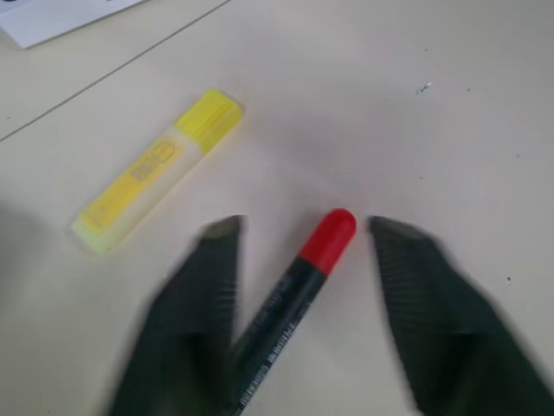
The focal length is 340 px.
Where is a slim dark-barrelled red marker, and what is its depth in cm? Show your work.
Pixel: (299, 282)
Endpoints: (266, 299), (300, 321)
Apparent size = √((300 - 266)² + (321 - 299)²) = 40 px
True size ≈ 1.7 cm
Distance = focal length × true size / apparent size = 340 × 1.7 / 40 = 14.4 cm
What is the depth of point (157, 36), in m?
0.240
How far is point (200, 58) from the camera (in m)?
0.225
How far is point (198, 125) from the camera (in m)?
0.191
